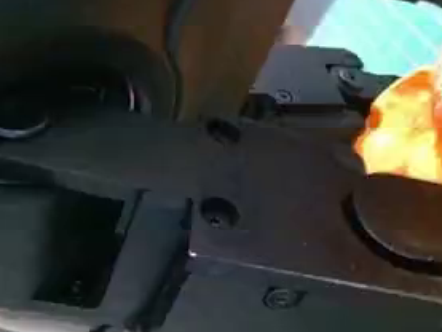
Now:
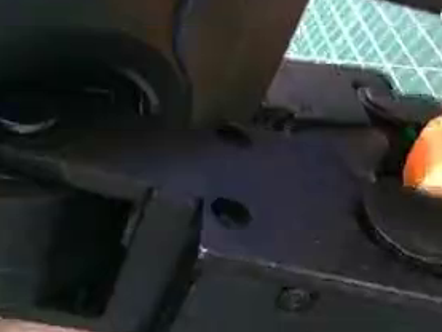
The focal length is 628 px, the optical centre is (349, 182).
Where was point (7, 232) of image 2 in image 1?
on the gripper
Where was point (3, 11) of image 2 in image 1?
on the gripper
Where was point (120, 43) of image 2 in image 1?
on the gripper
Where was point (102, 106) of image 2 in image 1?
on the gripper
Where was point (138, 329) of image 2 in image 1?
on the gripper
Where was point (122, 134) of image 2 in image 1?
on the gripper
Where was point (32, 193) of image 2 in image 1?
on the gripper
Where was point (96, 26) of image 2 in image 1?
on the gripper
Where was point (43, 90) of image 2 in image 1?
on the gripper
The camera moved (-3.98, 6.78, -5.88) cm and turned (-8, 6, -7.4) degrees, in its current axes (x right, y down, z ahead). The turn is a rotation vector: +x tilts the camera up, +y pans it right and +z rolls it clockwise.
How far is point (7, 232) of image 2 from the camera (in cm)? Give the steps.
Match in image 1: it moves with the camera, so can't triangulate
Depth by eye ~ 5.9 cm
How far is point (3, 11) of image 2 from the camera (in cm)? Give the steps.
Match in image 1: it moves with the camera, so can't triangulate
Depth by eye ~ 5.3 cm
